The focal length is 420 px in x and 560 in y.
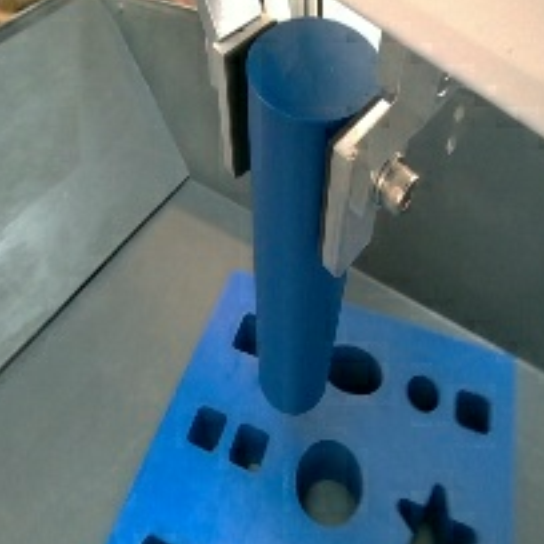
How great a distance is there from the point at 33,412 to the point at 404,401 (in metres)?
0.320

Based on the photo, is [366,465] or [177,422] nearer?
[366,465]

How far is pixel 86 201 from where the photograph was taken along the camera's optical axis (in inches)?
18.14

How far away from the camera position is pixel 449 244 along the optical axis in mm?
356

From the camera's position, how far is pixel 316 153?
0.119 meters

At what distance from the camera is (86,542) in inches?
12.15

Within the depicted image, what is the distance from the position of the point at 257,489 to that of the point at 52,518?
6.87 inches

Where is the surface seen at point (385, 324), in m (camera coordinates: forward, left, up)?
(0.324, -0.088, -0.030)

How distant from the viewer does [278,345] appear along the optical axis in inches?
7.31

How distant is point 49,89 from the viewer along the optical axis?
46.2cm

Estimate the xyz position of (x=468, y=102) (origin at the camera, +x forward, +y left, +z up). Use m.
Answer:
(0.311, -0.148, 0.096)

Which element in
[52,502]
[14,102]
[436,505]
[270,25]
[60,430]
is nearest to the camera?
[270,25]

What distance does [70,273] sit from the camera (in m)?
0.440

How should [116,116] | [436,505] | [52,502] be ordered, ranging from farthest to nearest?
[116,116], [52,502], [436,505]

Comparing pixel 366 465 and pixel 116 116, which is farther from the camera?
pixel 116 116

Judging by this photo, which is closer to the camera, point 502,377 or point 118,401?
point 502,377

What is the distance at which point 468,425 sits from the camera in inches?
12.04

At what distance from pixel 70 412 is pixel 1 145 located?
0.738ft

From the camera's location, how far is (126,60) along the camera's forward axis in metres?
0.511

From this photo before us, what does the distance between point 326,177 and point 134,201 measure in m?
0.406

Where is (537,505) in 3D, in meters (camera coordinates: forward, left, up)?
(0.291, -0.189, -0.125)

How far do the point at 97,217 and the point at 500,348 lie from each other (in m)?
0.418

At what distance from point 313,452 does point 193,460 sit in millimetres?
82
